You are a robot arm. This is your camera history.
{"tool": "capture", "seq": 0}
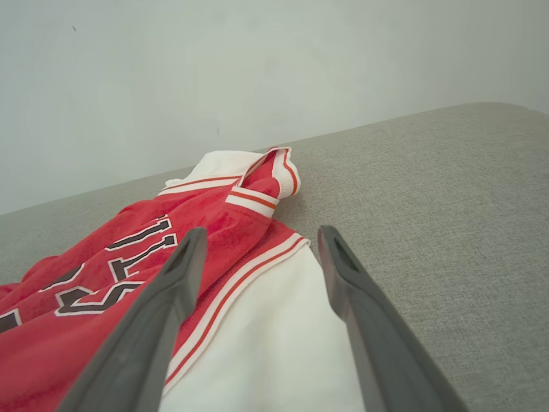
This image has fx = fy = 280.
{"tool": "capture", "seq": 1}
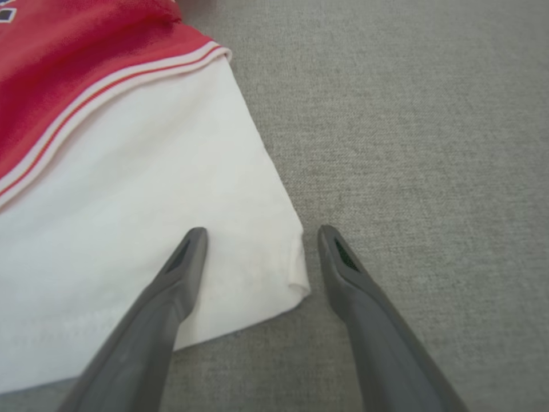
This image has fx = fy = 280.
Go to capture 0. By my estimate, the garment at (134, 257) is nine inches from the camera.
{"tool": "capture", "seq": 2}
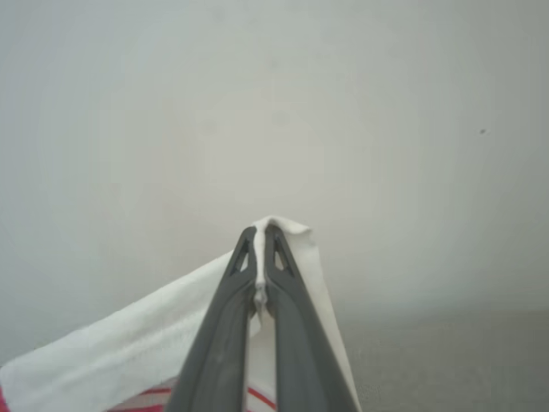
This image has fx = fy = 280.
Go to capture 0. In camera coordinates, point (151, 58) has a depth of twenty-one inches.
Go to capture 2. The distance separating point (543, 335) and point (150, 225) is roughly twenty-three inches.
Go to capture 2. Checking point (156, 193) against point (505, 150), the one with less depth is point (505, 150).
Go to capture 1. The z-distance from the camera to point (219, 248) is four inches.
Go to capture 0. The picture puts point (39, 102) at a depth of twenty-two inches.
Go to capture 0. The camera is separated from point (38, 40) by twenty inches.
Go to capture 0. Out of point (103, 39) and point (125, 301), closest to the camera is point (125, 301).
